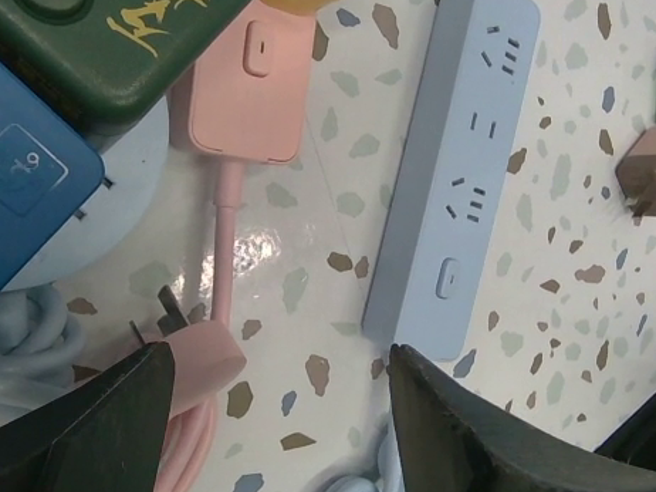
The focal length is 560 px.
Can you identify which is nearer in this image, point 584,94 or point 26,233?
point 26,233

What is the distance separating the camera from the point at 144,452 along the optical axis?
119 millimetres

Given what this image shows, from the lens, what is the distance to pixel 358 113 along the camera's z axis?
0.821ft

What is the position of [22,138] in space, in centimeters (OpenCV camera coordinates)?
(-5.6, -2.0, 10.0)

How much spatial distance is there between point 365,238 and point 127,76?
0.162 m

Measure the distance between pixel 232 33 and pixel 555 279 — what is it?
24.5 centimetres

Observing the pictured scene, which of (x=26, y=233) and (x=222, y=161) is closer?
(x=26, y=233)

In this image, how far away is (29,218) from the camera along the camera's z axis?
101 millimetres

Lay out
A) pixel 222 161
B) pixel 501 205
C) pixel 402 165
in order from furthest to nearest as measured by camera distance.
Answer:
pixel 501 205 > pixel 402 165 > pixel 222 161

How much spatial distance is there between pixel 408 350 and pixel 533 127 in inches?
8.64

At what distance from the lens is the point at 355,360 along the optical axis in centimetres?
26.4

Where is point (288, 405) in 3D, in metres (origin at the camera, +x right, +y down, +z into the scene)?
(-0.018, 0.072, 0.247)

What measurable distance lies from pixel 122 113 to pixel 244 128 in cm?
8.3

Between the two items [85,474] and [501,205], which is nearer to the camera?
[85,474]

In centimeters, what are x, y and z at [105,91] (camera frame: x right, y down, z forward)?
(-4.4, -3.1, 11.0)

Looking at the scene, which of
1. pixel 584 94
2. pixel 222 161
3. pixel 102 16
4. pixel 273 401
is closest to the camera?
pixel 102 16

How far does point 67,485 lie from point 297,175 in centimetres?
17.2

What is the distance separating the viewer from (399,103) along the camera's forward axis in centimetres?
26.2

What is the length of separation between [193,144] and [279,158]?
0.032m

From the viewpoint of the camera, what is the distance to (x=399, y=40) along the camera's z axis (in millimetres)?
258

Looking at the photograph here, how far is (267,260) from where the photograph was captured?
0.767 ft

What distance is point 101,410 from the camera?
95mm

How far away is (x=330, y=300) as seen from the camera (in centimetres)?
25.2
